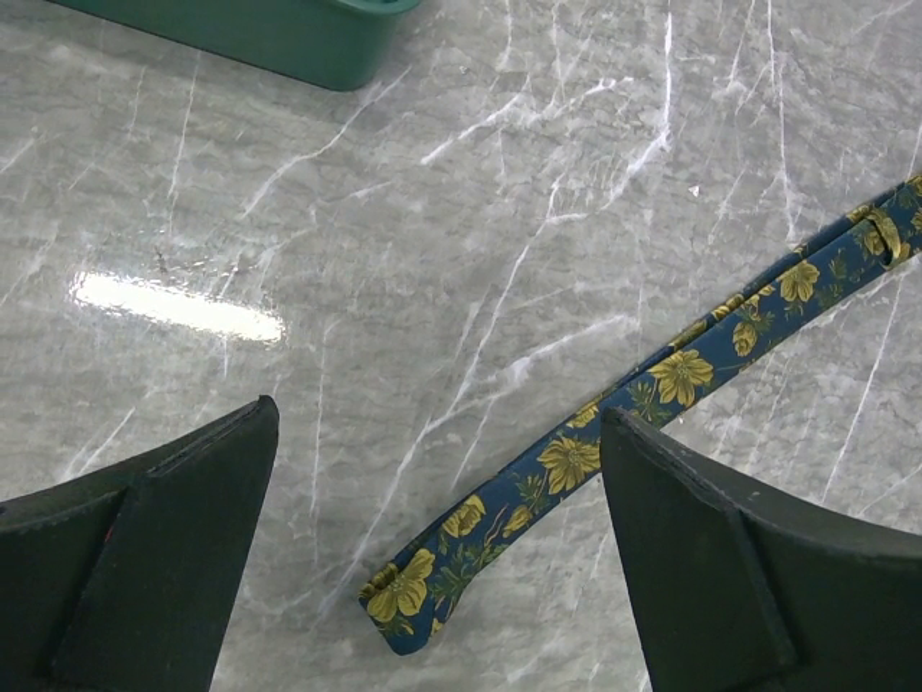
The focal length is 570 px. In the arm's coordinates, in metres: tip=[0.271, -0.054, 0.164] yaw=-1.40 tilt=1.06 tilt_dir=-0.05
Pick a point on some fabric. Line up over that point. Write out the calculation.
Fabric: at (411, 597)
Spot straight below the gripper: (338, 421)
Error right in the image ≈ 0.032 m
Error up in the image ≈ -0.081 m
Image right, in the arm's axes = (cos(yaw), sin(yaw)) = (cos(-1.40), sin(-1.40)) = (0.170, -0.985)
Image up, in the arm's axes = (-sin(yaw), cos(yaw)) = (0.985, 0.170)
Move = error right × image right + error up × image up = 0.032 × (0.170, -0.985) + (-0.081) × (0.985, 0.170) = (-0.074, -0.045) m
Target = tip + move = (0.271, -0.054) + (-0.074, -0.045) = (0.197, -0.099) m
Length of the move = √((-0.074)² + (-0.045)²) = 0.087 m
Lined up already (within 0.02 m)? 0.087 ≥ 0.02, so no
